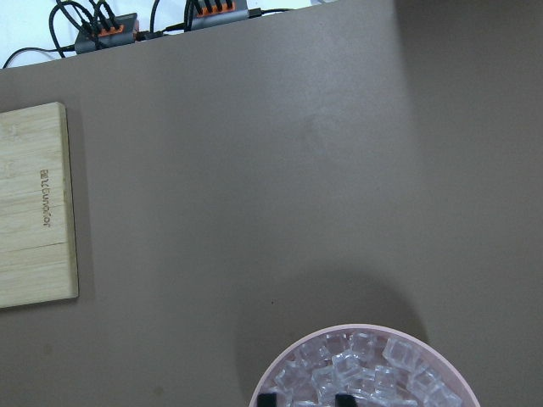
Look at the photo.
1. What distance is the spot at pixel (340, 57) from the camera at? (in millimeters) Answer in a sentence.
I'd estimate 465 millimetres.
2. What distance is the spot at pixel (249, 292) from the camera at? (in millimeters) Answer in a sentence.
I'd estimate 440 millimetres.
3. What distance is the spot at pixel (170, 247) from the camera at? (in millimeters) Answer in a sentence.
I'd estimate 458 millimetres.
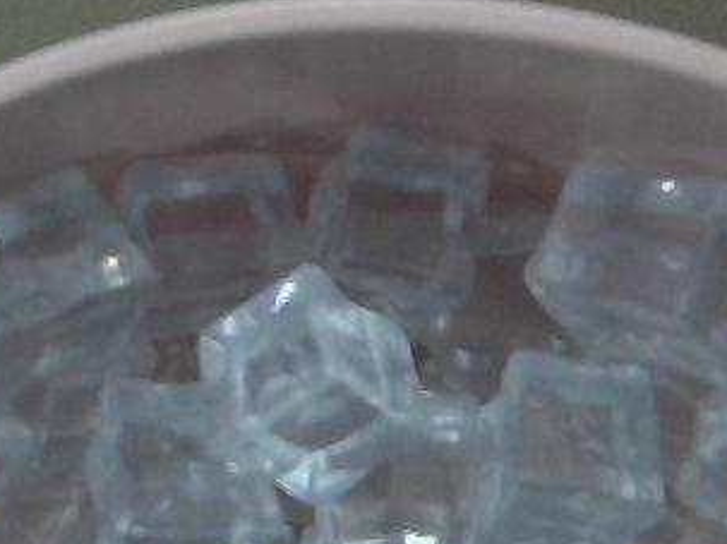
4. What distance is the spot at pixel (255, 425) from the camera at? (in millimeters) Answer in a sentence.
I'd estimate 154 millimetres.
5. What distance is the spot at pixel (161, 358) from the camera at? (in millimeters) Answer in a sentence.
I'd estimate 152 millimetres.
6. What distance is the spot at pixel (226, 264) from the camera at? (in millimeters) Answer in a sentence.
I'd estimate 148 millimetres.
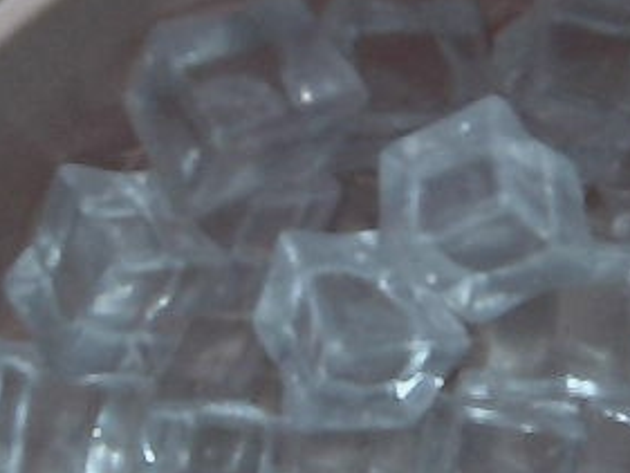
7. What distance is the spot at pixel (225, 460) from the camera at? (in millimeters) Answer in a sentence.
I'd estimate 163 millimetres.
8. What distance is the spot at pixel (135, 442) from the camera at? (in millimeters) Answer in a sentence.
I'd estimate 159 millimetres.
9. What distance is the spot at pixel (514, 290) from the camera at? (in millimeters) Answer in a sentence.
I'd estimate 151 millimetres.
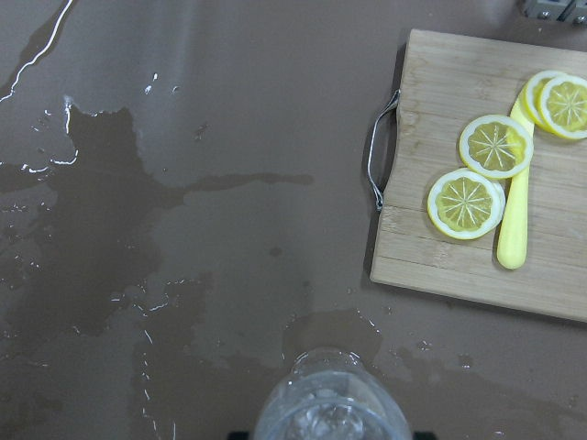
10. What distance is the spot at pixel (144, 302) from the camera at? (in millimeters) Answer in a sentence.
I'd estimate 375 millimetres.
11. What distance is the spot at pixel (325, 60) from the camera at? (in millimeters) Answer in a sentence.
I'd estimate 416 millimetres.
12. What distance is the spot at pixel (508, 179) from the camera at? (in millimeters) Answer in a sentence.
I'd estimate 359 millimetres.
